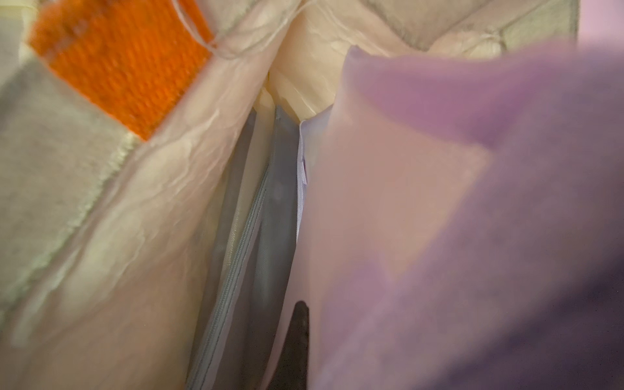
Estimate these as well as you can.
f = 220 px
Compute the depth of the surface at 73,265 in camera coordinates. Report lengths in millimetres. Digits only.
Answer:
72
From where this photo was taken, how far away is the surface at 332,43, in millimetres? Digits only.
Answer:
114
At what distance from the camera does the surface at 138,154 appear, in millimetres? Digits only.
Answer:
72
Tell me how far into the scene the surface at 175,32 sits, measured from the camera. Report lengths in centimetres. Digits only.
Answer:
6.3
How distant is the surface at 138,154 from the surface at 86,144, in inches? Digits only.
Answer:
0.5
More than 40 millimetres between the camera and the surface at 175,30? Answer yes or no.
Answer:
Yes
